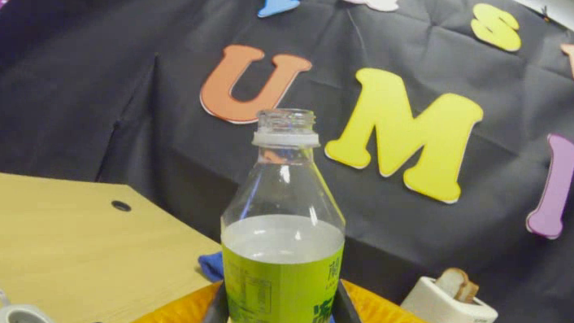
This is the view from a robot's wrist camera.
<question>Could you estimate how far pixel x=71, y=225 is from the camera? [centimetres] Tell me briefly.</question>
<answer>The depth of pixel x=71, y=225 is 36.7 centimetres.</answer>
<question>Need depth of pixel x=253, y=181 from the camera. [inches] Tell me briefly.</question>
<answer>Relative to the camera, pixel x=253, y=181 sits at a depth of 4.9 inches.</answer>
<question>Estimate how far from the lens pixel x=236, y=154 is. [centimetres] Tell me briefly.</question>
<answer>The distance between the lens and pixel x=236, y=154 is 71.4 centimetres.</answer>
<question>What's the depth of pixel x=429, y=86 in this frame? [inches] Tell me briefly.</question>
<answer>The camera is separated from pixel x=429, y=86 by 23.8 inches.</answer>
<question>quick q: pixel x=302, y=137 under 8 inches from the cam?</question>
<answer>yep</answer>
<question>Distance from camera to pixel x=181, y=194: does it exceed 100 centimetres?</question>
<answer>nope</answer>
